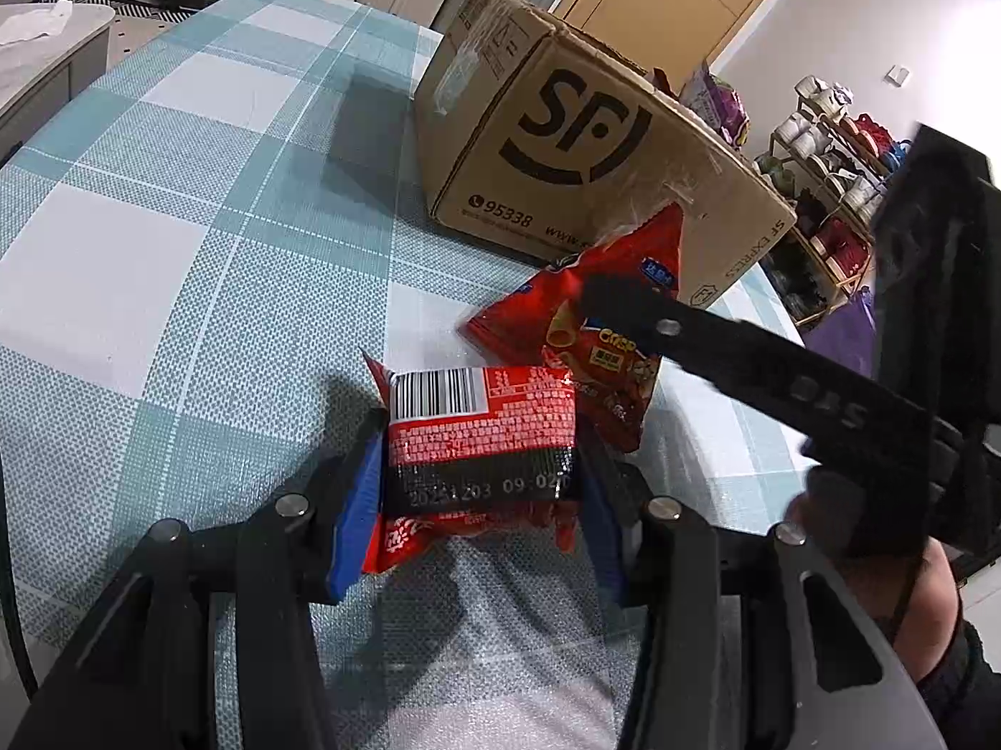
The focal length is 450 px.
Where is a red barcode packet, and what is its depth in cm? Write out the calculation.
Position in the image: (481, 442)
Edge pixels: (387, 464), (571, 465)
Apparent size = √((571 - 387)² + (465 - 464)²) = 184 px
Actual size ≈ 4.5 cm
Distance from the camera = focal length × actual size / apparent size = 450 × 4.5 / 184 = 11.0 cm
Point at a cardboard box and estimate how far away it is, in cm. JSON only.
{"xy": [549, 145], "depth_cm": 16.2}
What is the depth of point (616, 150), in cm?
16.6
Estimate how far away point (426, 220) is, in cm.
20.1
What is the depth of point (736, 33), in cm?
212.2
